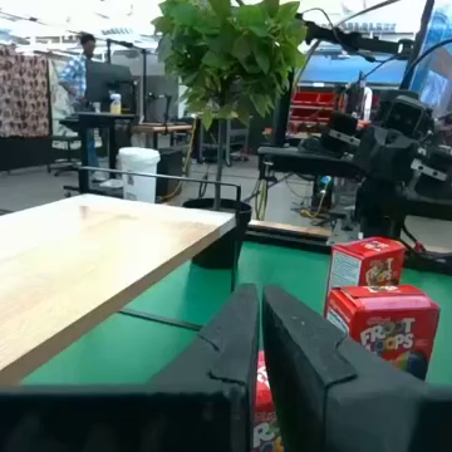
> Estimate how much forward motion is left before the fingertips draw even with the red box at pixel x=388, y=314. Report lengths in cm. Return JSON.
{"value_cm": 16.8}
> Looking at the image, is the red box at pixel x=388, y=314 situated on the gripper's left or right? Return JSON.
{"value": "right"}
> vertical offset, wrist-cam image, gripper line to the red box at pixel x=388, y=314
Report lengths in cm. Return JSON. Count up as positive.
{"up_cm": -10.8}
